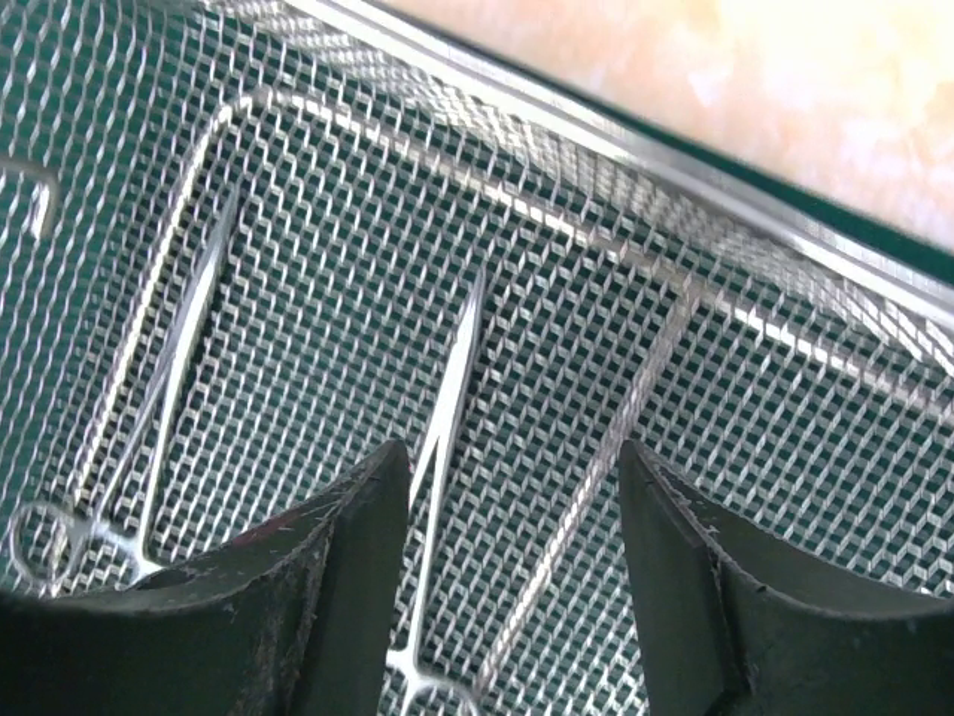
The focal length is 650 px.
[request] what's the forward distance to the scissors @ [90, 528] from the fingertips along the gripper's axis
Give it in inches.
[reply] 0.7 in.
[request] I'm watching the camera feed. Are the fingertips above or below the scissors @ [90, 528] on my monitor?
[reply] Above.
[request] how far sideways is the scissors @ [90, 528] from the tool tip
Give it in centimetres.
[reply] 14.8 cm to the left.
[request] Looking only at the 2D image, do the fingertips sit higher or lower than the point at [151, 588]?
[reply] Higher.
